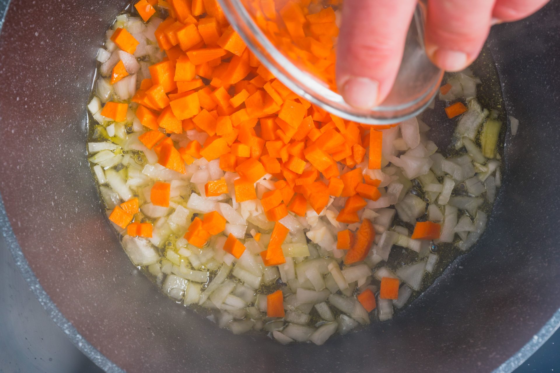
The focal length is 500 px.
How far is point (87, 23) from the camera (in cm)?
22.5
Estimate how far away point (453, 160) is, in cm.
23.1
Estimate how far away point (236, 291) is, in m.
0.228
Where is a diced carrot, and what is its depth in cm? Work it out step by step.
Position in the image: (361, 243)
Edge pixels: (351, 263), (371, 221)
Apparent size = sqrt((371 - 351)^2 + (263 - 221)^2) = 47 px
True size ≈ 2.1 cm
Distance = focal length * true size / apparent size = 500 * 2.1 / 47 = 22.3 cm
